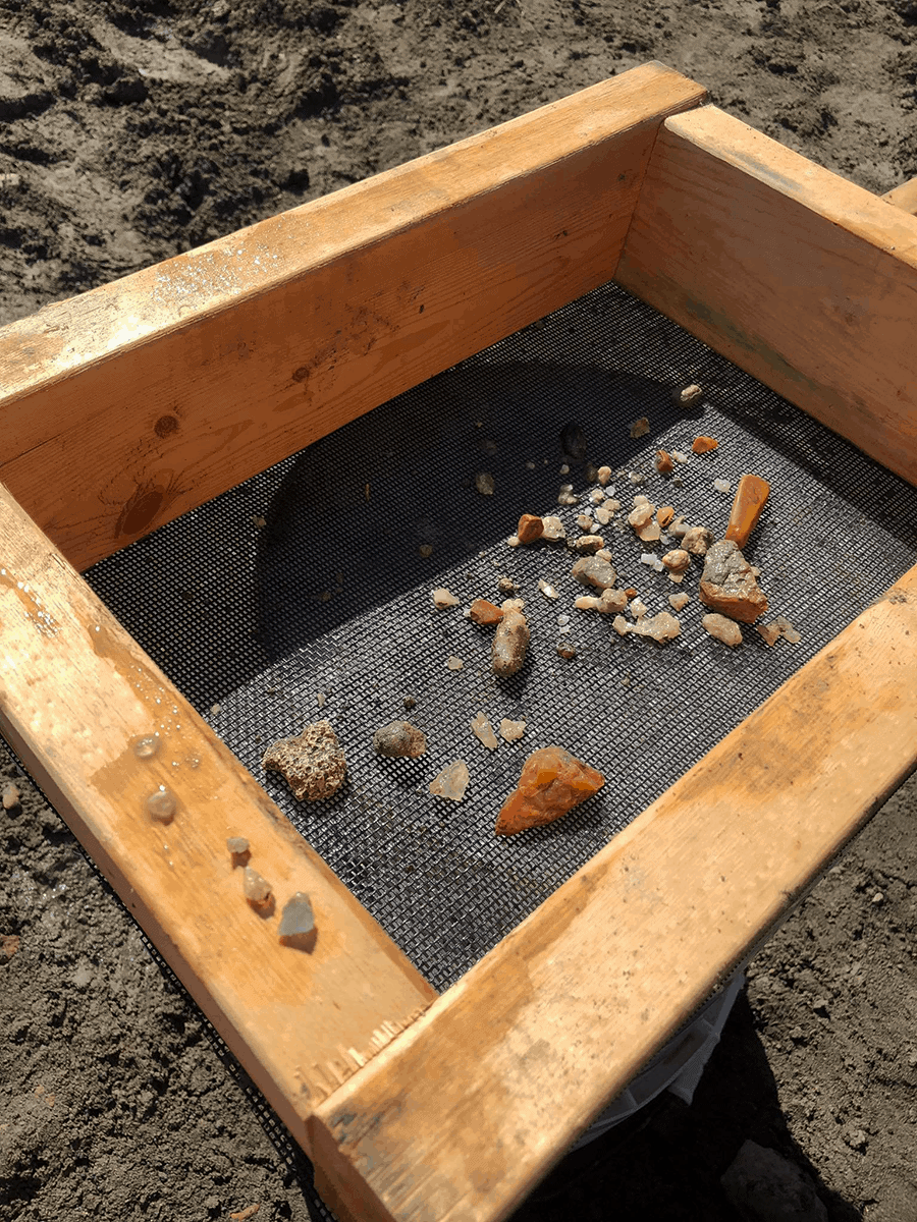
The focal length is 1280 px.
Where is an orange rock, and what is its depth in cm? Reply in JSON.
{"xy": [546, 789], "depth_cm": 44.2}
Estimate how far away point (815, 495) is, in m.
0.541
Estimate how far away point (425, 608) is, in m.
0.499
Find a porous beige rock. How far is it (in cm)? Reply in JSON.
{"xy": [310, 762], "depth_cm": 44.2}
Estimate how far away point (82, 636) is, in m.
0.370
